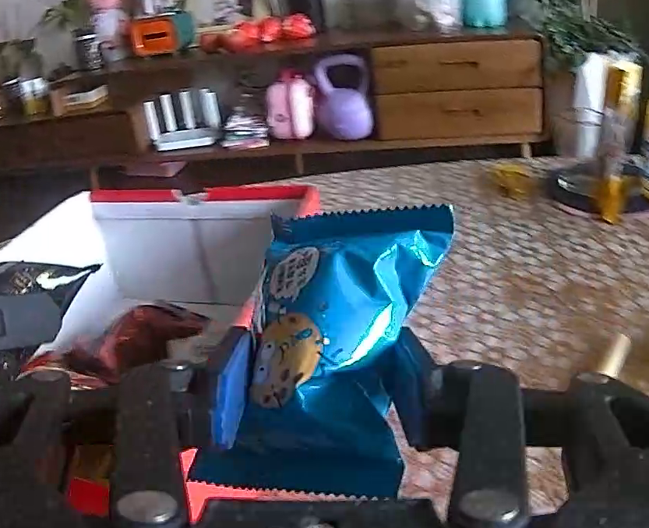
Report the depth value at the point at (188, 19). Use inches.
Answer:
72.6
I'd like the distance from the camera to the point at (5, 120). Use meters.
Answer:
1.989
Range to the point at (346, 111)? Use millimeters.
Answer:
1712
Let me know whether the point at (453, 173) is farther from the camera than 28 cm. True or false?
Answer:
true
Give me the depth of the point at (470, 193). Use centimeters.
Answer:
61.0
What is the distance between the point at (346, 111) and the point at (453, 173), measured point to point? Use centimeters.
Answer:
110.7
